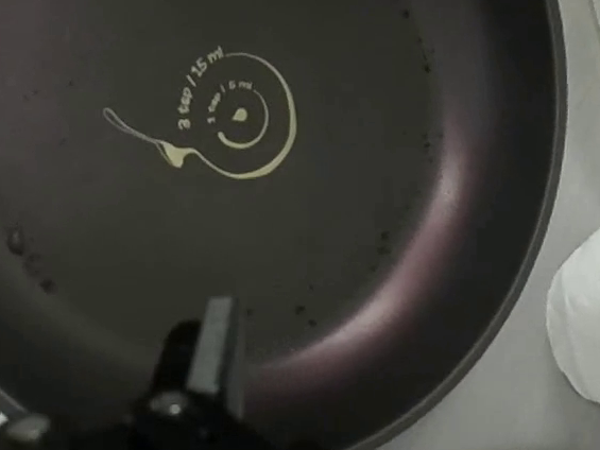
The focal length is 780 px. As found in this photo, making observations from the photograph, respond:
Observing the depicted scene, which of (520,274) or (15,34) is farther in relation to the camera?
(520,274)

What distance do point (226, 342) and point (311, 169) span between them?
24.7 cm

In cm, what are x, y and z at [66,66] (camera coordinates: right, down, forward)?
(-9.5, -6.5, 32.0)

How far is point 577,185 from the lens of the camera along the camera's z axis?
470mm

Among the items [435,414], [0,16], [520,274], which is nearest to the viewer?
[0,16]

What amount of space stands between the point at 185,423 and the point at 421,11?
12.76 inches

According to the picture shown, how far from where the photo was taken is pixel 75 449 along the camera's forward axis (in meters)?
0.107

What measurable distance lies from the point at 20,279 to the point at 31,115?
67mm

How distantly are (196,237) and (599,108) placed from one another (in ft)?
0.879

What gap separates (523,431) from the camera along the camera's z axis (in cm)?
46.4

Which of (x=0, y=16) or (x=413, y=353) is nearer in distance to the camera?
(x=0, y=16)

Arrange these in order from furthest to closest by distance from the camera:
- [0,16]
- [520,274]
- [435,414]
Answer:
[435,414] → [520,274] → [0,16]

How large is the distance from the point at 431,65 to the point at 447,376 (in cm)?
16.2

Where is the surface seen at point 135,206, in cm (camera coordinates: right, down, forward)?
(-7.2, -0.8, 34.0)

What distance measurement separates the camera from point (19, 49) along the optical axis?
0.311 meters

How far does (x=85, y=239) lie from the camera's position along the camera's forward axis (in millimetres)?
330

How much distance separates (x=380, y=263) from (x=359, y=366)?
0.059 metres

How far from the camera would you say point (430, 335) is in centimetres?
37.2

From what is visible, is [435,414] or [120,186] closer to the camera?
[120,186]

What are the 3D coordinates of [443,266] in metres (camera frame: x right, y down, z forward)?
(0.074, 0.022, 0.402)

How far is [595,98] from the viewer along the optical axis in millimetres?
470

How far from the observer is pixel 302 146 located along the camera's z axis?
0.376 meters

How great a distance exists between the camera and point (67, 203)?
325 millimetres
